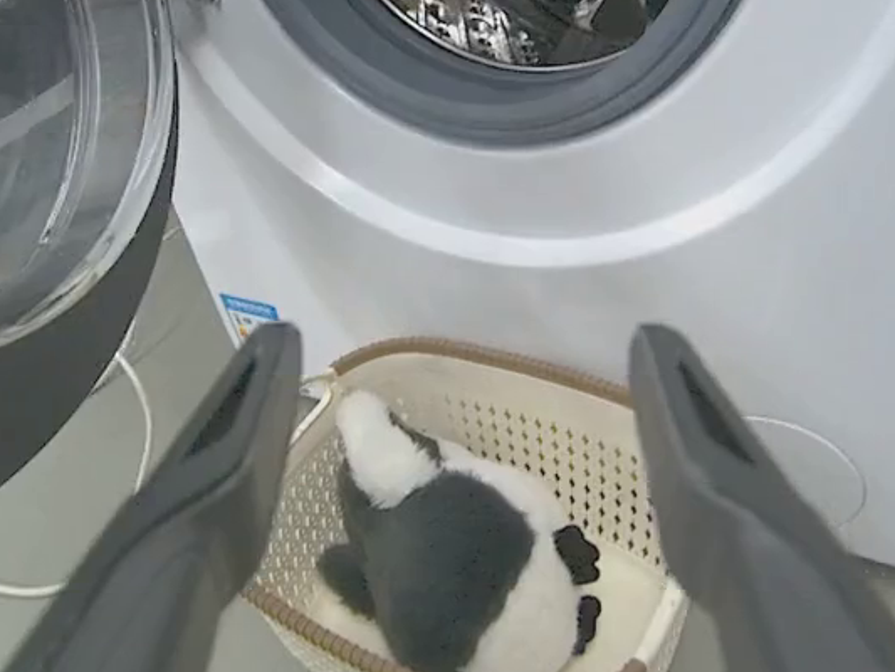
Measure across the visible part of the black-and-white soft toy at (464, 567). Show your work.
Actual size ≈ 19.5 cm
Endpoints: (341, 505), (594, 633)
Size in pixels = √((594 − 341)² + (633 − 505)²) = 284 px
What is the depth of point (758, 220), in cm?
44.0
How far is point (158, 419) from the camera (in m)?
0.85
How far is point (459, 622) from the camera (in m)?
0.49
